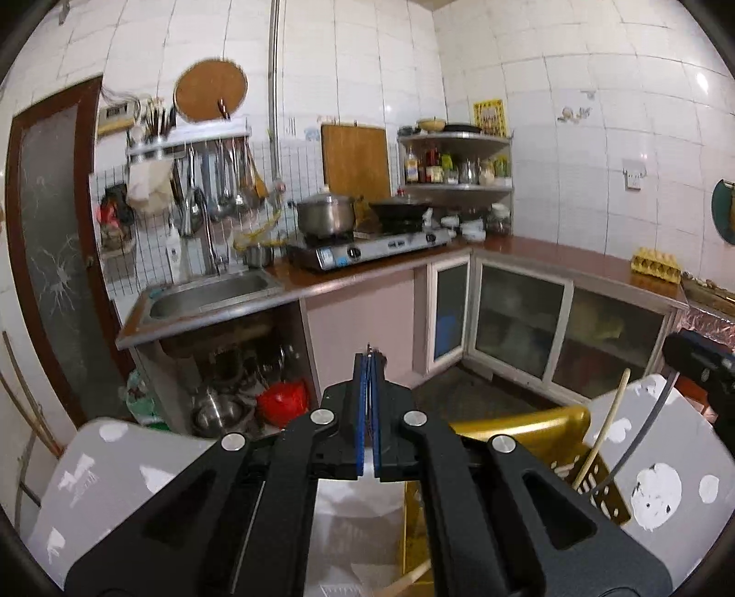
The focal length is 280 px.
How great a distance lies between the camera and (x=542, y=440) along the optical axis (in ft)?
0.44

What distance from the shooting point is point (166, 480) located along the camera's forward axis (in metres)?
0.22

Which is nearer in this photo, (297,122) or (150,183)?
(150,183)

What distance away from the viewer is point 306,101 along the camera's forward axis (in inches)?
48.54

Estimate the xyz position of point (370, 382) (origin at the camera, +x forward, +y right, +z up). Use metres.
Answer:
(0.102, 0.001, -0.033)

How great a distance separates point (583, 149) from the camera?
3.640 ft

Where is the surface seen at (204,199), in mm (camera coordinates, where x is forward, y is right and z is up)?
(989, -672, 387)

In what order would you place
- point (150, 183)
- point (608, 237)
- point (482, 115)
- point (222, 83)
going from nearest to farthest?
point (150, 183) → point (222, 83) → point (608, 237) → point (482, 115)

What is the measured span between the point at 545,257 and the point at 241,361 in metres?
1.40

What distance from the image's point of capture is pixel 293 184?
1329 millimetres

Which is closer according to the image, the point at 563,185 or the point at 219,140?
the point at 219,140

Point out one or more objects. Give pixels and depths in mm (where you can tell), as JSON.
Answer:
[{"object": "yellow utensil basket", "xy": [528, 430], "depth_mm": 137}, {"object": "pot", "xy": [325, 214], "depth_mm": 1076}, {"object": "pale chopstick", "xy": [597, 441]}]

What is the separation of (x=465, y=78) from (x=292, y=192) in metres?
1.54

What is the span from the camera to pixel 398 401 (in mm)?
90

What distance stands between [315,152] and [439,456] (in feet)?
5.04

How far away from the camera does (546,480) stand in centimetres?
4.8

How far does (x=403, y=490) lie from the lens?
0.24 m

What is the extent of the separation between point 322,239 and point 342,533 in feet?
3.41
